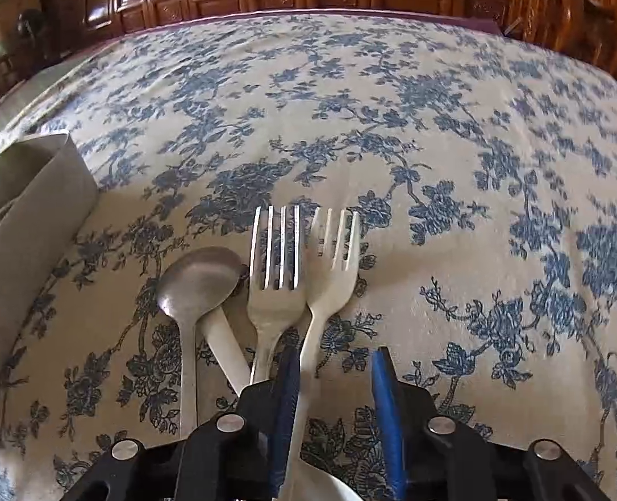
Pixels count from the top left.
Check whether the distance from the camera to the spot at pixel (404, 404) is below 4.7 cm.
No
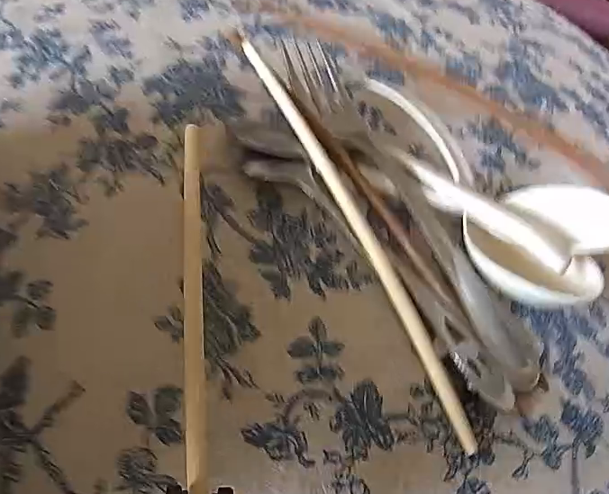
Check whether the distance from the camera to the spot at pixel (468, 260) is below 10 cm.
No
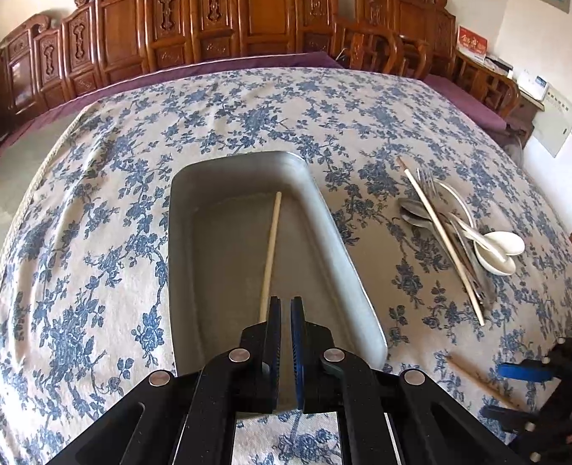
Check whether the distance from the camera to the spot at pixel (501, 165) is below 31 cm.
No
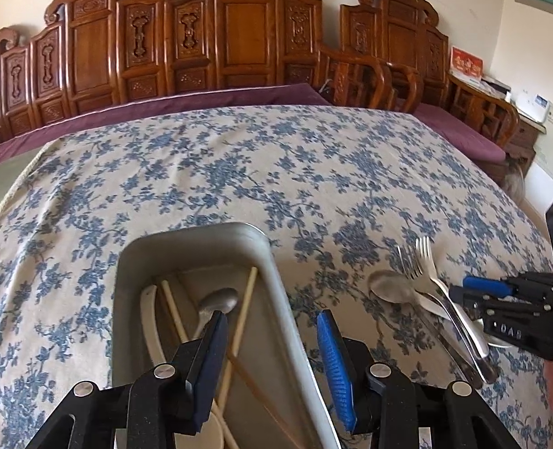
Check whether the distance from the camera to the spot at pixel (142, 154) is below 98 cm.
Yes
